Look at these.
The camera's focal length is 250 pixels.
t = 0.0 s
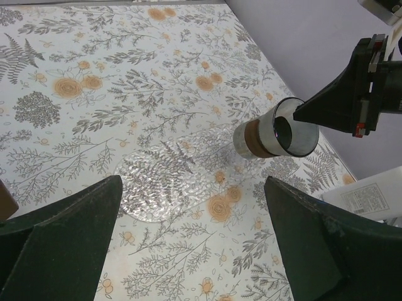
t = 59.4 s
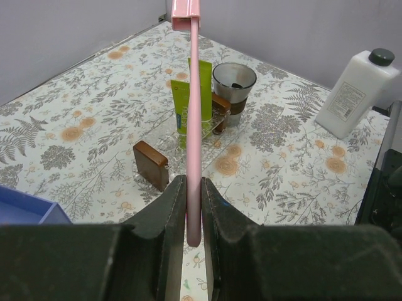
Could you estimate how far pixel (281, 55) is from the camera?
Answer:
In this image, the depth of pixel (281, 55) is roughly 70.9 centimeters.
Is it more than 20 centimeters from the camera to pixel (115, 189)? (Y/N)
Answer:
Y
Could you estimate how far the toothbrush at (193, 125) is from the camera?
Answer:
The toothbrush at (193, 125) lies at roughly 15.2 centimeters from the camera.
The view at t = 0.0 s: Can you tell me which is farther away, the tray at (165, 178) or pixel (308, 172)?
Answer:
Between the tray at (165, 178) and pixel (308, 172), the object deeper in the scene is pixel (308, 172).
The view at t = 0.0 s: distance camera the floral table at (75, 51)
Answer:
The depth at the floral table at (75, 51) is 42.8 centimeters.
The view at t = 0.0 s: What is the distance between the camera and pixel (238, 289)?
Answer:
The estimated depth of pixel (238, 289) from the camera is 36.4 centimeters.
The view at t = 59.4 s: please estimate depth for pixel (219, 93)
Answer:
The image puts pixel (219, 93) at a depth of 45.4 centimeters.
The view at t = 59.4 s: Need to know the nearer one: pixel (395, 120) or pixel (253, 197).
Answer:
Comparing how far pixel (395, 120) and pixel (253, 197) are from the camera, the nearer is pixel (253, 197).
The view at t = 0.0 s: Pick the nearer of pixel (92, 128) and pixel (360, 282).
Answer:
Checking pixel (92, 128) against pixel (360, 282), the one with less depth is pixel (360, 282).
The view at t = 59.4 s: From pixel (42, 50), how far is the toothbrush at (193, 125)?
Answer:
Pixel (42, 50) and the toothbrush at (193, 125) sit about 59.9 centimeters from each other.
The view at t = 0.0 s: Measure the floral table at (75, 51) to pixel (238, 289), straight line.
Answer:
The distance of the floral table at (75, 51) from pixel (238, 289) is about 47.5 centimeters.
